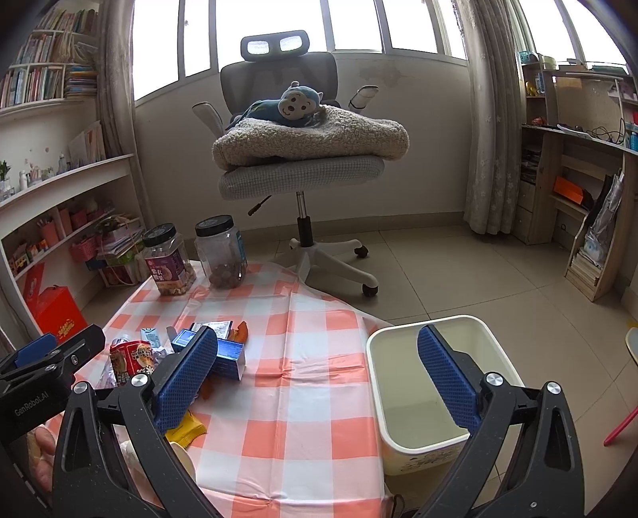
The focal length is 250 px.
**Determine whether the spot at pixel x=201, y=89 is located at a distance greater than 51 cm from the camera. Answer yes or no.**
Yes.

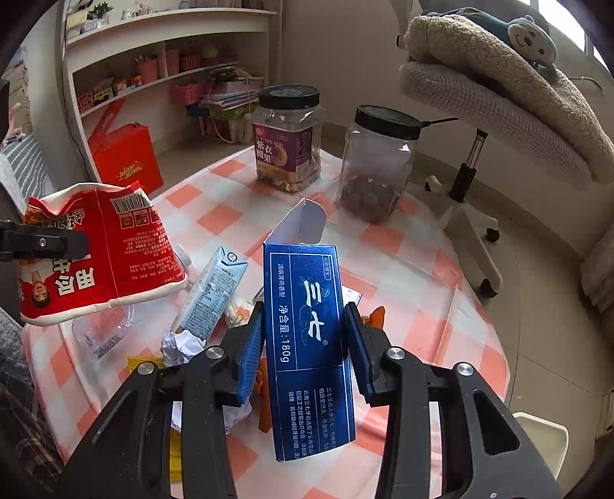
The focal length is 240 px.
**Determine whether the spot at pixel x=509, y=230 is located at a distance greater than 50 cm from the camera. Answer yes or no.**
Yes.

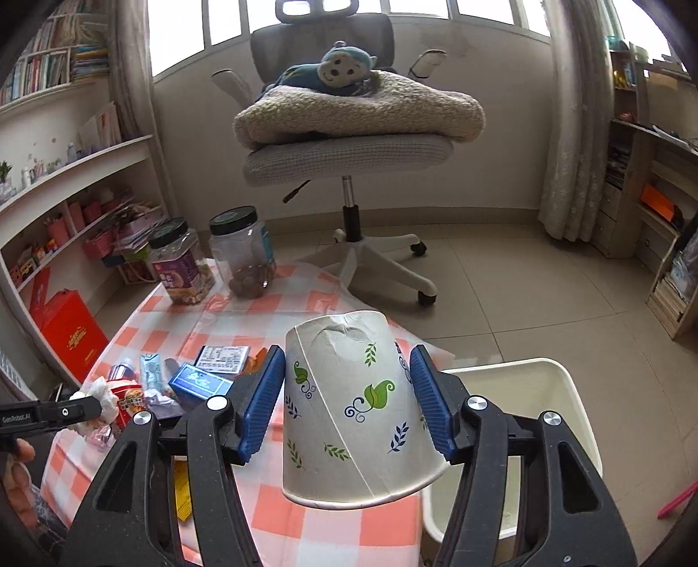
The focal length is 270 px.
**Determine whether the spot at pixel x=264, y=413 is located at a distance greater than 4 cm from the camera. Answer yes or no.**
Yes.

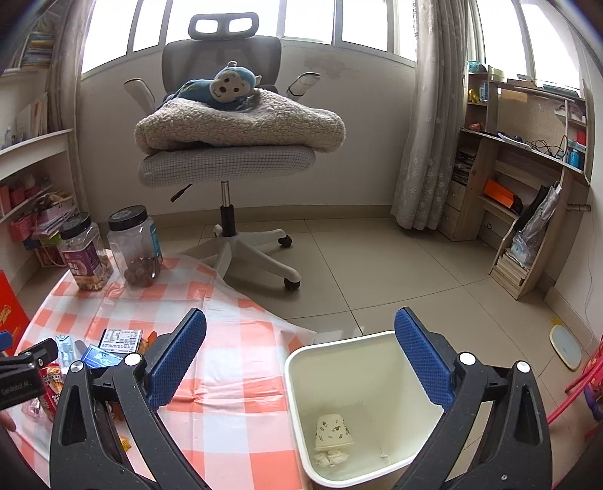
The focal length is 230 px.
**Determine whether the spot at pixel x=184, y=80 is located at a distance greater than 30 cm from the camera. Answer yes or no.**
Yes.

